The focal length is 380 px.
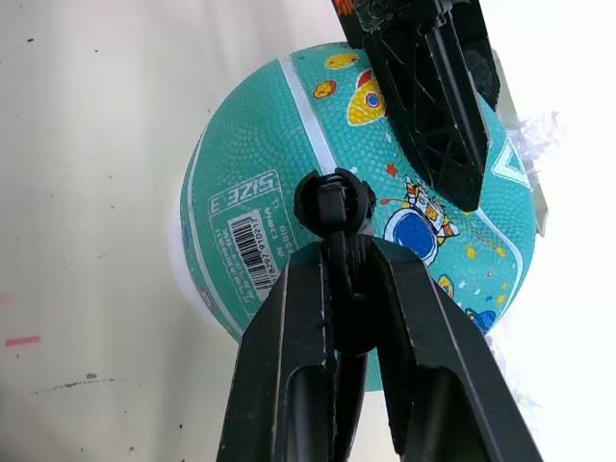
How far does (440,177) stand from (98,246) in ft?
0.512

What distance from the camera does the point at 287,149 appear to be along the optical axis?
0.123 metres

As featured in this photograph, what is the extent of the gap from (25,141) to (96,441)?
135mm

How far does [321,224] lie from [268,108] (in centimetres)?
5.7

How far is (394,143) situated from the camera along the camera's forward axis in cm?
13.1

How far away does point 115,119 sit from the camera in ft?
0.658

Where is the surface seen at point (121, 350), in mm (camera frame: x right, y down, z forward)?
(-87, 58, 176)

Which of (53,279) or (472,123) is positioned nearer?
(472,123)

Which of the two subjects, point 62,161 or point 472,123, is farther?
point 62,161

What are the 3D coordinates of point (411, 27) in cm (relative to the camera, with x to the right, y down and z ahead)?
(3.5, -6.6, 12.3)

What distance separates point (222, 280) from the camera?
139 mm

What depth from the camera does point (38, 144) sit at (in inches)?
6.64

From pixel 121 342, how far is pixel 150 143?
0.109 m

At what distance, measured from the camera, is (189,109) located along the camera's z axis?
241mm

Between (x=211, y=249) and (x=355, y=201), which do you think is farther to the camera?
(x=211, y=249)

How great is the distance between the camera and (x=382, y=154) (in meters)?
0.127

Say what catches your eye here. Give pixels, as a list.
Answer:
- needle (336, 204)

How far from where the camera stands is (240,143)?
0.132m
